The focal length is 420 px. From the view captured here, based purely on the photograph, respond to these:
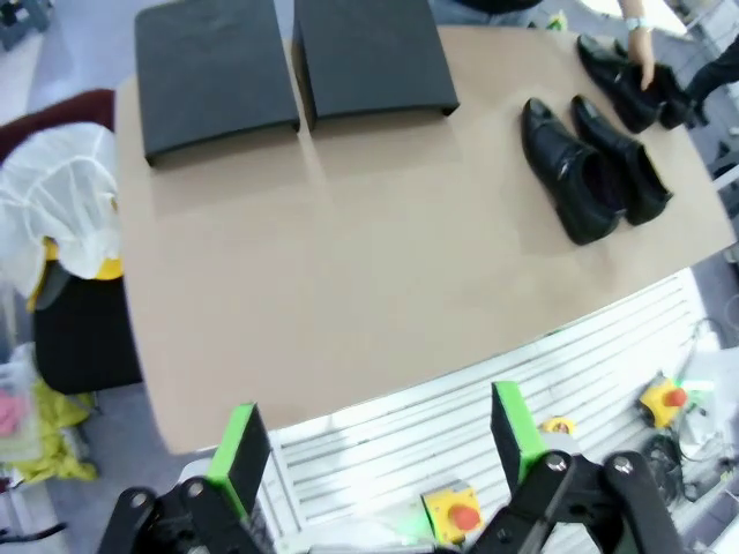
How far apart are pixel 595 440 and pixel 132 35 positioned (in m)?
2.476

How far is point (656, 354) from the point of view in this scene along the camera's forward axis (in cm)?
75.7

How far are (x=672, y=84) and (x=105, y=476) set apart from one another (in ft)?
6.503

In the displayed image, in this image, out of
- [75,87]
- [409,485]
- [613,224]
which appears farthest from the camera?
[75,87]

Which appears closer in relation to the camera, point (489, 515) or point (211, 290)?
point (211, 290)

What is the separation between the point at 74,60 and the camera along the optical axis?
155.3 cm

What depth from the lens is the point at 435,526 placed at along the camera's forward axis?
551 mm

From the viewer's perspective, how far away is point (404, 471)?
2.046 feet

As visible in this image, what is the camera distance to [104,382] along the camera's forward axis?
0.896 meters

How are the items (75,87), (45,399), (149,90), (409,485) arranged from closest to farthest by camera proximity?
(149,90) → (409,485) → (45,399) → (75,87)

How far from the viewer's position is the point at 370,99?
54.5 cm

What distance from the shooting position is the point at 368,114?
21.94 inches

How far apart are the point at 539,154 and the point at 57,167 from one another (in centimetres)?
97.6

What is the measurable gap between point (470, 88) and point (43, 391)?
144.2 centimetres

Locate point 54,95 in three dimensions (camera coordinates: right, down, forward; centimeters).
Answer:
(-155.8, -92.9, 149.3)

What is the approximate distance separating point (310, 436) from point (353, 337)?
0.206 m

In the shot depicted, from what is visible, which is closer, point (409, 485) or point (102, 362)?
point (409, 485)

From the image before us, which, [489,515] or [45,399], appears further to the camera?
[45,399]

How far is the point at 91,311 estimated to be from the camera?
3.011 feet

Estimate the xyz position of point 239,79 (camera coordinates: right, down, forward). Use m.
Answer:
(-0.177, -0.276, 0.501)

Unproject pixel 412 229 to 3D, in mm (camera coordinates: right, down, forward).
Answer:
(58, -76, 578)

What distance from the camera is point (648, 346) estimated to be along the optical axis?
0.760 meters

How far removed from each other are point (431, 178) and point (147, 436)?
122.2 centimetres
